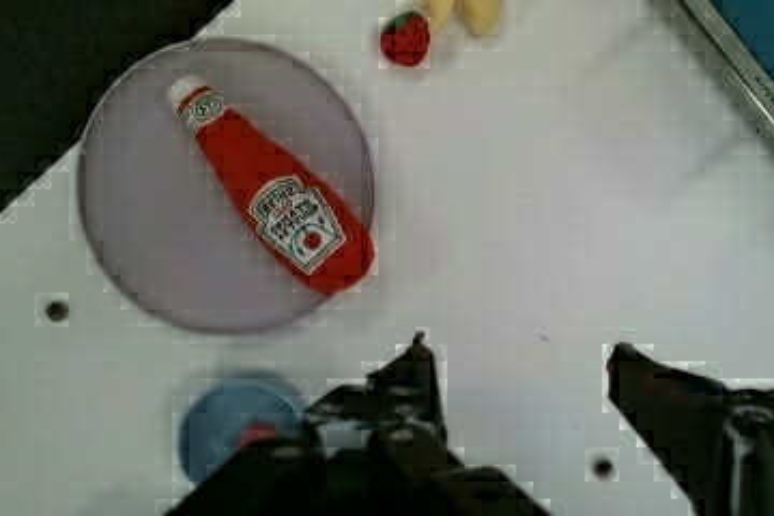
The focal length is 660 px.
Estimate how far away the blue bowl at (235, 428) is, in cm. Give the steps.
Actual size ≈ 10.7 cm
Opposite edges: (179, 447), (296, 389)
Size in pixels = sqrt((296 - 179)^2 + (447 - 389)^2) = 131 px
Distance from the camera = focal length * actual size / size in pixels = 660 * 10.7 / 131 = 53.9 cm
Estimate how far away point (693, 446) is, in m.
0.138
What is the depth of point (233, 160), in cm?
52.0
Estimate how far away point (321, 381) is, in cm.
57.1
